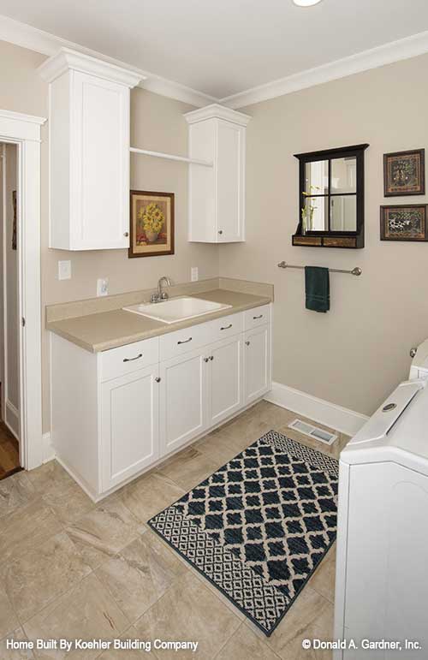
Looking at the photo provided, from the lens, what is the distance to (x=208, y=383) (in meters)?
2.88

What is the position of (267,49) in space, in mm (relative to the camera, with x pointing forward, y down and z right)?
(2510, -1714, 327)

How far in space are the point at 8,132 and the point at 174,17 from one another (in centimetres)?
107

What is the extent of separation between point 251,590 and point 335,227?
2255 mm

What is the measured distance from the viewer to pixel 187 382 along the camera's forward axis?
2.70m

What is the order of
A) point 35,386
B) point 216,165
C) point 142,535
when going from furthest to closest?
point 216,165
point 35,386
point 142,535

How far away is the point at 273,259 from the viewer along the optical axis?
3.36 m

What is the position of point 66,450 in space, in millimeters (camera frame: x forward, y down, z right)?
(2551, 749, -916)

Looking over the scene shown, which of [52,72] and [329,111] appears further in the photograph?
[329,111]

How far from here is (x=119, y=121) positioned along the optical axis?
2.44 m

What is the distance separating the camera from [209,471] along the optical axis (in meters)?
2.62

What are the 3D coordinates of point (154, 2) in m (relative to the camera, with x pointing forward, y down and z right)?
(2.01, -1.60, -0.29)

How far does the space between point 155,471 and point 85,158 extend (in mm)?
1916

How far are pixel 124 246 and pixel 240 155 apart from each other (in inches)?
55.9

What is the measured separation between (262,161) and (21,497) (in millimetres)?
2904

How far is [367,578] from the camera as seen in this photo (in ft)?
3.93

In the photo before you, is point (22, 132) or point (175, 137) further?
point (175, 137)

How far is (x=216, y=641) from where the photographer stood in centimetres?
156

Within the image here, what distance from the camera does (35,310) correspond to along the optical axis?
8.20 ft

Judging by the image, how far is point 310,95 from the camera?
2930mm

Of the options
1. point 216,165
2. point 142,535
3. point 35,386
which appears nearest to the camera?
point 142,535

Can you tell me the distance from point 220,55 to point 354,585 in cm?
286
